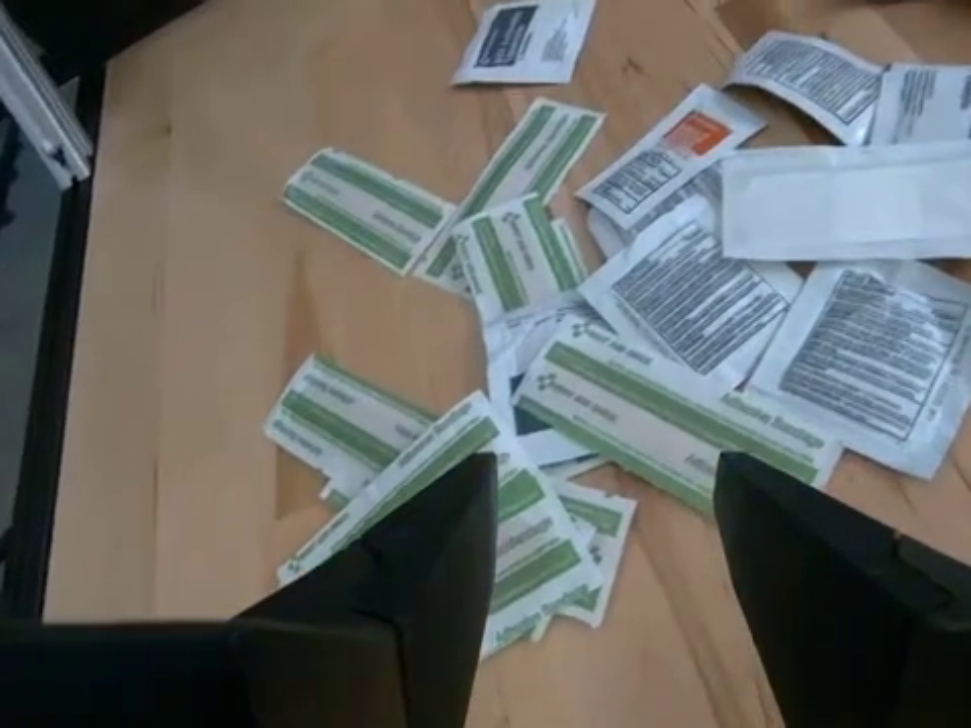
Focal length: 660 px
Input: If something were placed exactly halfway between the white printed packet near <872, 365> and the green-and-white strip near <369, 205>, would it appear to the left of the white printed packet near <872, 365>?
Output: Yes
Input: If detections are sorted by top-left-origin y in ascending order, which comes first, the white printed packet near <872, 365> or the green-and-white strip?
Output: The green-and-white strip
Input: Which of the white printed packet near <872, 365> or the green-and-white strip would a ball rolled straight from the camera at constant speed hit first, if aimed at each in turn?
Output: The white printed packet
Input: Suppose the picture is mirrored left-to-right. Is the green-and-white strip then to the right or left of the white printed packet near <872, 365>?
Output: Right
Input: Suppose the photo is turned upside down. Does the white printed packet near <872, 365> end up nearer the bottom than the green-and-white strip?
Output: No
